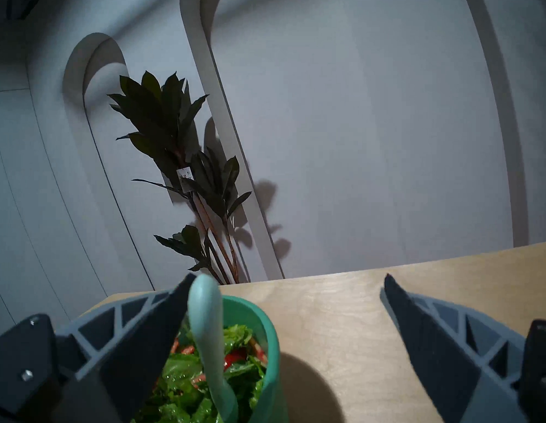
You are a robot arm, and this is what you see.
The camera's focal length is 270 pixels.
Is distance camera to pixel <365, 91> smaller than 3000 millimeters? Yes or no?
yes
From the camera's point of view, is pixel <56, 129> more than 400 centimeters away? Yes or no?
no
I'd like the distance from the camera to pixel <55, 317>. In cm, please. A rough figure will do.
~192 centimeters
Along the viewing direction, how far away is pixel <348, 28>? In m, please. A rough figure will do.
~1.21 meters
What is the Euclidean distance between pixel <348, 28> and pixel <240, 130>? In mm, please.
~810 millimeters
